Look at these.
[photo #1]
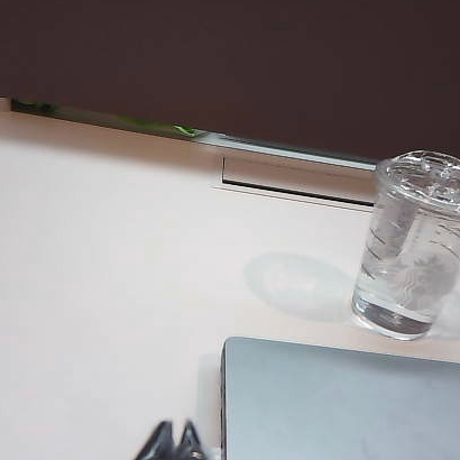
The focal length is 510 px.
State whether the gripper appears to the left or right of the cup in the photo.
left
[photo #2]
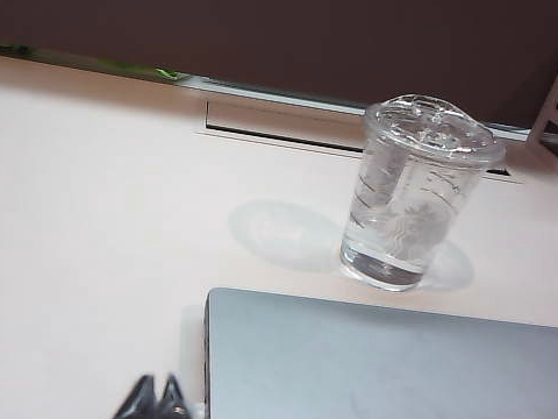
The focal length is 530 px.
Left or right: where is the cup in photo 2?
right
